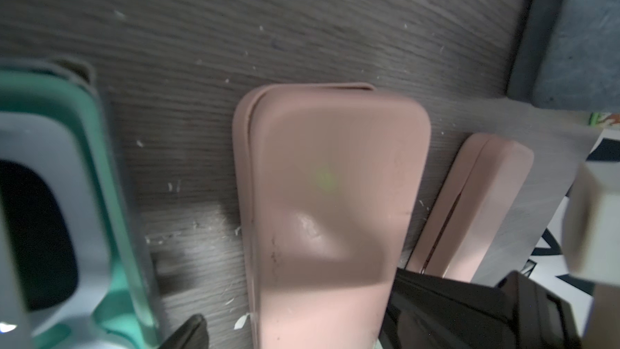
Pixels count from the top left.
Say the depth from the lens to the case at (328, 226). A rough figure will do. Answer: 79 millimetres
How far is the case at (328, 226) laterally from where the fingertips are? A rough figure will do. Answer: 10 millimetres right
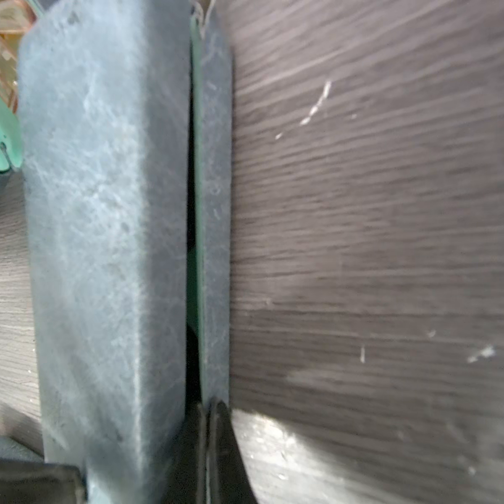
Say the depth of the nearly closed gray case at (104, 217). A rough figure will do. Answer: 75 millimetres
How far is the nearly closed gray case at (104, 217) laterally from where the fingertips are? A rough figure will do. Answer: 31 millimetres left
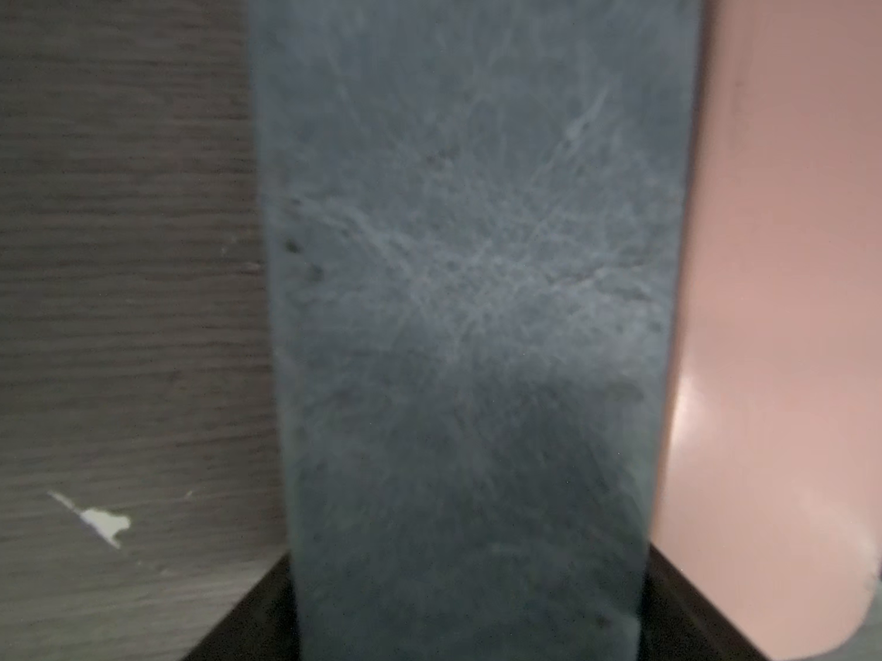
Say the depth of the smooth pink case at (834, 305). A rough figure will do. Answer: 81 millimetres
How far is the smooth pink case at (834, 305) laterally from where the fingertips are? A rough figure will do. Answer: 77 millimetres right
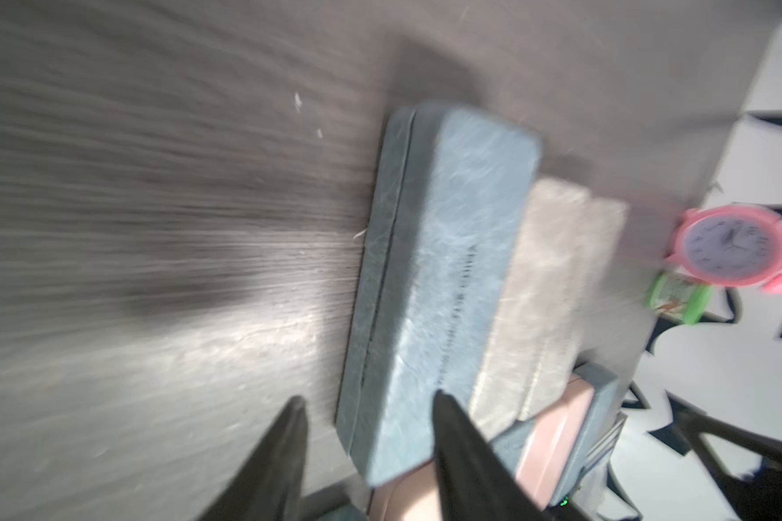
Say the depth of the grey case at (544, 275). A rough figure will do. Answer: 166 millimetres
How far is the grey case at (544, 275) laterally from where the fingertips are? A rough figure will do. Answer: 101 millimetres right
